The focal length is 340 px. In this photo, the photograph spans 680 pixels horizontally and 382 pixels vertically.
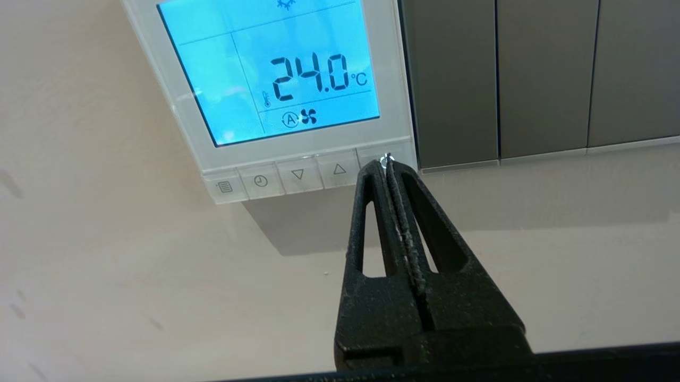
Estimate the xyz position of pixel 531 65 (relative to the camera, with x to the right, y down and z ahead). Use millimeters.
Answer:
(59, -40, 106)

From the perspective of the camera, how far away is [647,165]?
13.3 cm

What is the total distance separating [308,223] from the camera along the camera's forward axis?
0.162m

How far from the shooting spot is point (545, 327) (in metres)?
0.183

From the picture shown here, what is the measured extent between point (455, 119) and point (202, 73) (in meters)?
0.087

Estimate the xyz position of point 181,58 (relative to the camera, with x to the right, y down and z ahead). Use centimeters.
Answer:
(-5.4, -4.5, 11.3)

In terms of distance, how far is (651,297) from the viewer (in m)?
0.166

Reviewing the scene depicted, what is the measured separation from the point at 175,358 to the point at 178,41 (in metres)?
0.211

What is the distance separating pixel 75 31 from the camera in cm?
12.7

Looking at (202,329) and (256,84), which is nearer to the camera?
(256,84)

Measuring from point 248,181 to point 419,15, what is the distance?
8.4 centimetres

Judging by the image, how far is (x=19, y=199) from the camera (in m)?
0.171

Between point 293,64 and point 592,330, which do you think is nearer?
point 293,64

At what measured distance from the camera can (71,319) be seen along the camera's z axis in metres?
0.219

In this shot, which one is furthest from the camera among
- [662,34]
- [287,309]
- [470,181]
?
[287,309]

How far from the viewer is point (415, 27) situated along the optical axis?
0.105 meters

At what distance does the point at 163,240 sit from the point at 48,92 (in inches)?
3.20

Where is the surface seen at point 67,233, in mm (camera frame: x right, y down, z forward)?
(-146, 21, 180)

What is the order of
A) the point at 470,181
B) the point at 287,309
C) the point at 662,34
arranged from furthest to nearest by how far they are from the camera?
1. the point at 287,309
2. the point at 470,181
3. the point at 662,34

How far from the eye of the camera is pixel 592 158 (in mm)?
133

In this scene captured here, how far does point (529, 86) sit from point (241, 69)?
0.309 feet

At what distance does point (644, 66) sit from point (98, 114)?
0.199 metres

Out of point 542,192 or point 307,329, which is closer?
point 542,192
